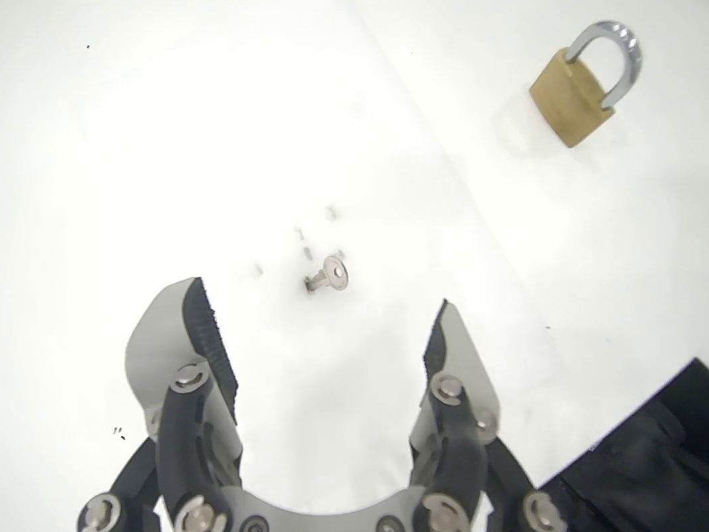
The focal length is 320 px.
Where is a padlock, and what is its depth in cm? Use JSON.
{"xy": [568, 96], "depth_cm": 17.0}
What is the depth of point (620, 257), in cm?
18.4
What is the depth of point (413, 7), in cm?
20.1
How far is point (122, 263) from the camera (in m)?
0.209
